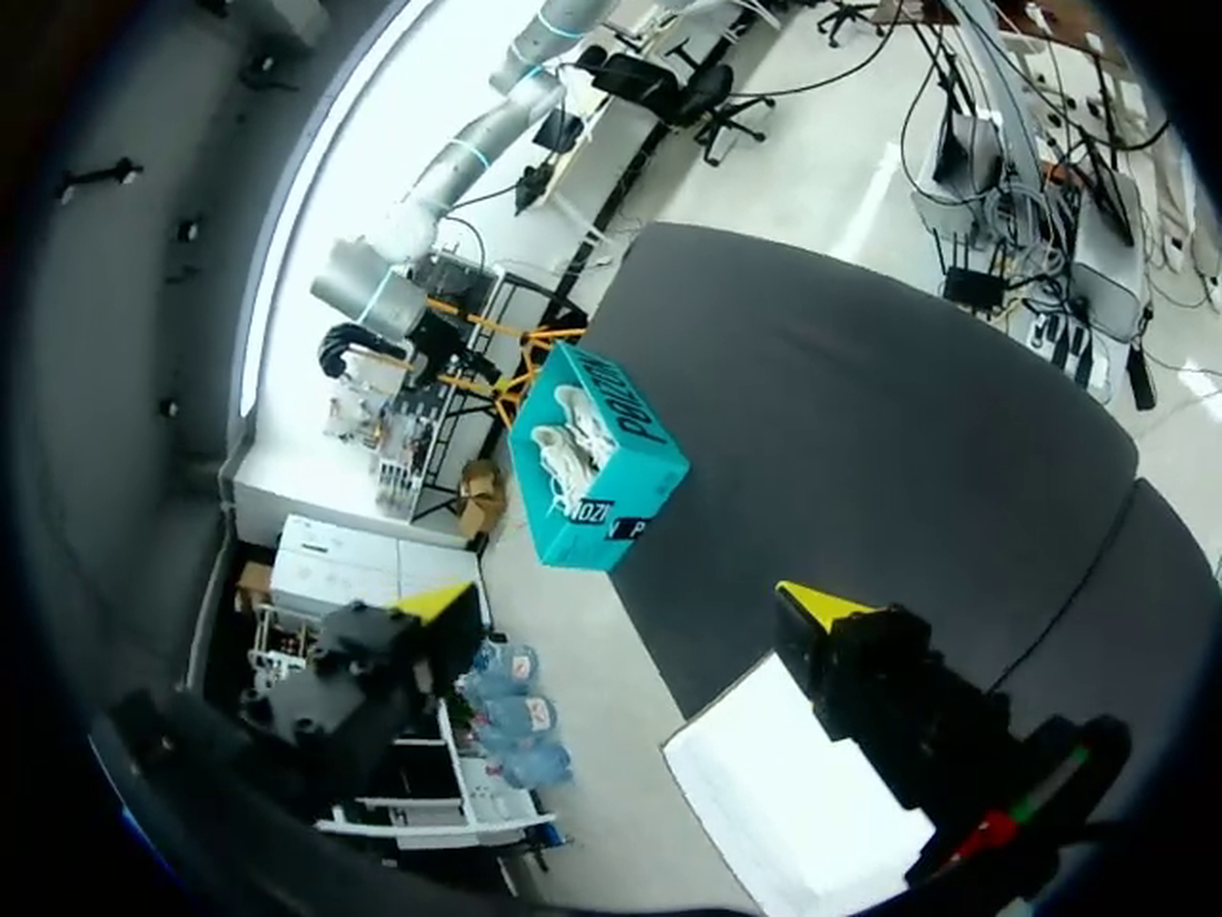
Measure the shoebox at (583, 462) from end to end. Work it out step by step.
Physical span ~ 35.5 cm
Endpoints: (532, 536), (636, 389)
Apparent span = sqrt((636 - 532)**2 + (536 - 389)**2) = 180 px
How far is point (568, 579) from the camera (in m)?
2.285
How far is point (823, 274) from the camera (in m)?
0.531
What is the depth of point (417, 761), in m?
1.678
